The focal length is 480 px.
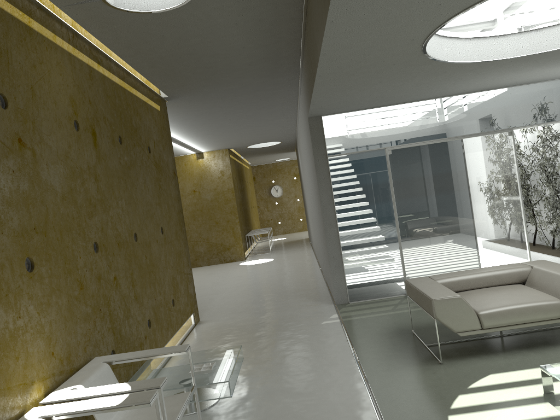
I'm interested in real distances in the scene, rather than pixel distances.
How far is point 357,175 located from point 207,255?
26.8 feet

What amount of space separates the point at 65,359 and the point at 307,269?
774 centimetres

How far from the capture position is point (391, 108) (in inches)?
270

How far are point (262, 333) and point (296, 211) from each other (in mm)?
16111

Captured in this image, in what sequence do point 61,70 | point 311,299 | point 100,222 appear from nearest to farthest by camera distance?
1. point 61,70
2. point 100,222
3. point 311,299

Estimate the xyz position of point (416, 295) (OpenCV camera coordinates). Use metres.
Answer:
(1.33, 0.83, 4.71)

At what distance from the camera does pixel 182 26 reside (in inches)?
174

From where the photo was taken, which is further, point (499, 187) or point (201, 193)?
point (201, 193)

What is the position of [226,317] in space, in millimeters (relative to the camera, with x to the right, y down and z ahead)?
(-791, 1594, 7193)

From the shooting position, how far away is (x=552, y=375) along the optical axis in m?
3.21

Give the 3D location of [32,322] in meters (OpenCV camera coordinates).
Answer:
(-1.47, 0.67, 2.89)

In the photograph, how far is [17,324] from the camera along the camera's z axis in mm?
2736

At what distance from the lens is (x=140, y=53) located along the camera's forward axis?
16.3 feet

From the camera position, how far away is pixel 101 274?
3984 mm

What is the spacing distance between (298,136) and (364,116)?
5.33m

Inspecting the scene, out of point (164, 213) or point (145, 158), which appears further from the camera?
point (164, 213)

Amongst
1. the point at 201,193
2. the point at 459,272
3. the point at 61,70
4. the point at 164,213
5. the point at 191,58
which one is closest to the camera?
the point at 61,70

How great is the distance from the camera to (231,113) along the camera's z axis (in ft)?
29.1

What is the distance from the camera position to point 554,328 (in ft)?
15.3

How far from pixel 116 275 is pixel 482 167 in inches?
201

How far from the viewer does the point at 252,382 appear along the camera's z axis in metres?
4.42

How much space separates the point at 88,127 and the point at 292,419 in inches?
114

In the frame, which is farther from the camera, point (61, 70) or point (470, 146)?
point (470, 146)
